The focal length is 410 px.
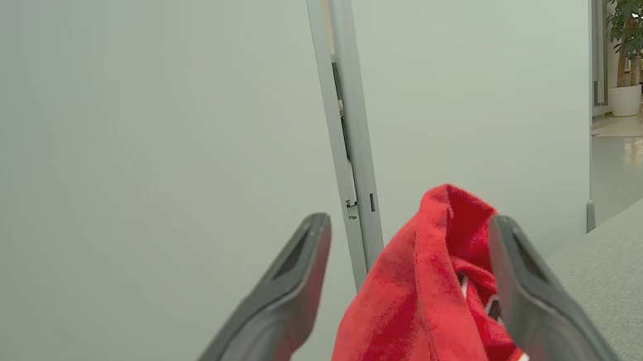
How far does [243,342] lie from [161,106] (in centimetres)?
53.8

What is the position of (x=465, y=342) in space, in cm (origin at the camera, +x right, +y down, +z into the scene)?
(4.2, 4.7, 11.0)

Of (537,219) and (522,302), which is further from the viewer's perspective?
(537,219)

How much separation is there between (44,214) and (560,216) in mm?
1242

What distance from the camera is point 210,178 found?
600mm

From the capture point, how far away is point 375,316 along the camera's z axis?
0.15 meters

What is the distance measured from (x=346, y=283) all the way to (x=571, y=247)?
430 mm

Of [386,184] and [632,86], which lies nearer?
[386,184]

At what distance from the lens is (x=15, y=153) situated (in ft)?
1.60

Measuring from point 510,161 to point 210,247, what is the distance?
76.5 centimetres

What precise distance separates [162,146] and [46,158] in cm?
12.1

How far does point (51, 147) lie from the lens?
503mm

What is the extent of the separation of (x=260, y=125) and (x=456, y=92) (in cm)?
46.1

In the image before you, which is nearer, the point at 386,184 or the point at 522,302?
the point at 522,302

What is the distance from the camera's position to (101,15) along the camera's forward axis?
52.1 cm

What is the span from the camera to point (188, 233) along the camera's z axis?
58.8 cm

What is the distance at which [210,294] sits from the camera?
60.6cm

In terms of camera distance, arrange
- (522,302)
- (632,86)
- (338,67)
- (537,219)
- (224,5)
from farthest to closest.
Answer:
(632,86) > (537,219) > (338,67) > (224,5) > (522,302)

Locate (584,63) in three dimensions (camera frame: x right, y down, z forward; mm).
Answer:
(820, -376, 1160)

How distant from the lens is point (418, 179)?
818mm

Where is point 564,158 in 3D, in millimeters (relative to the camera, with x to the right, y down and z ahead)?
(752, -73, 1150)

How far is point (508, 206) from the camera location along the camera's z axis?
0.99 metres

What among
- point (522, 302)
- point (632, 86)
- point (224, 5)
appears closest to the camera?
point (522, 302)
